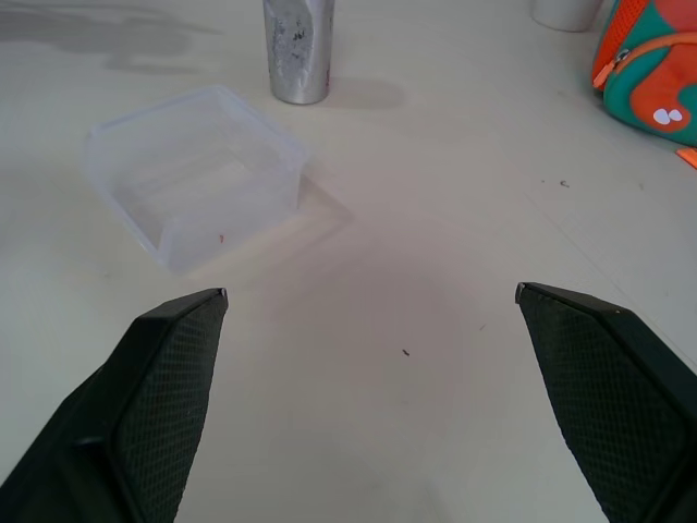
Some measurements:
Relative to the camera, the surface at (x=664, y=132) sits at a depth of 391 mm.
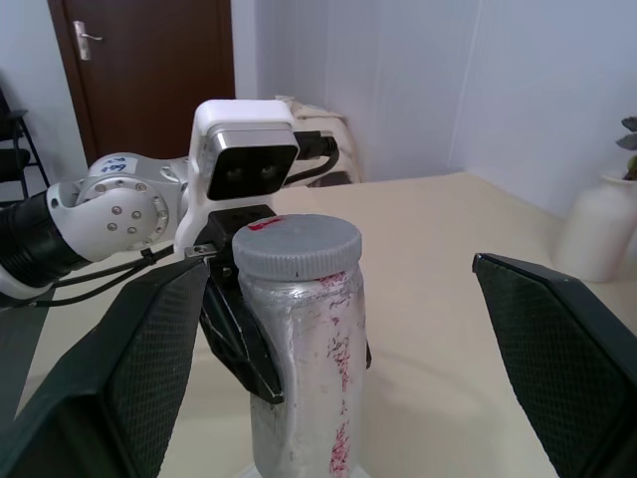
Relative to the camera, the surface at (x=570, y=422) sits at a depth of 66 mm.
